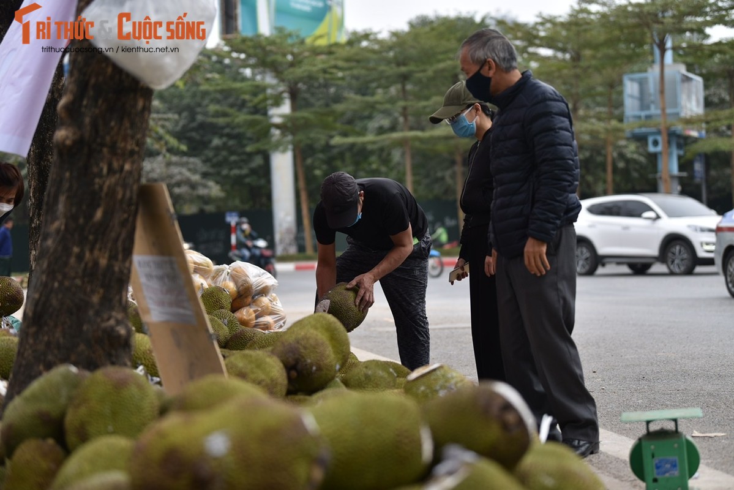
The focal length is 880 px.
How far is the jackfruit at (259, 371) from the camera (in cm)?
327.1
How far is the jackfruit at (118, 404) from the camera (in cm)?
249.8
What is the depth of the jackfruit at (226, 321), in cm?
493.4
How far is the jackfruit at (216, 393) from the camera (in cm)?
236.9
